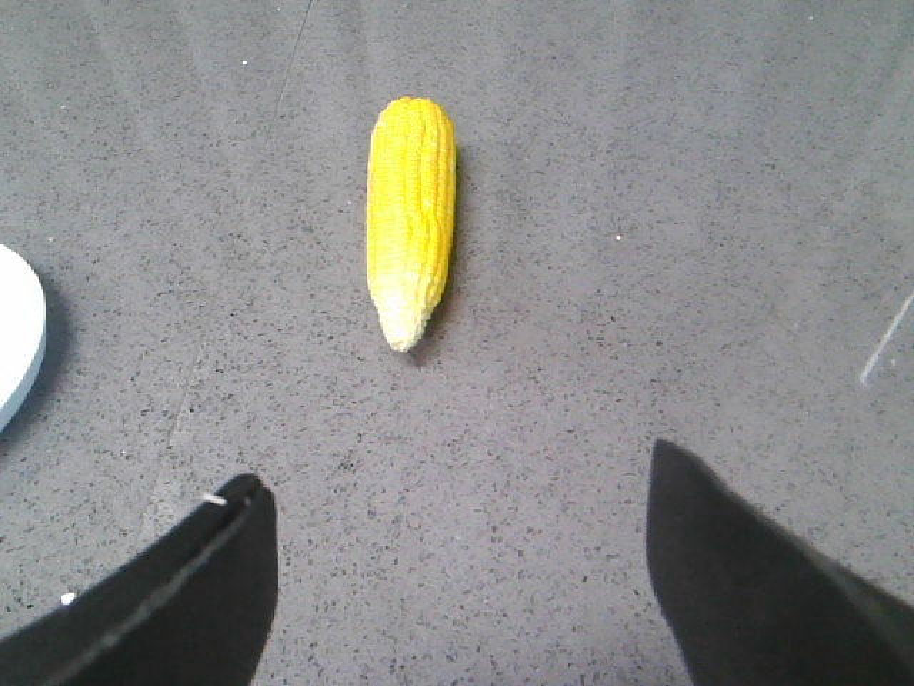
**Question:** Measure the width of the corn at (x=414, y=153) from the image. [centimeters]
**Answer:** Roughly 4.5cm.

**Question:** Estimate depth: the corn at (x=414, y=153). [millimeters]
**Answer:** Roughly 392mm.

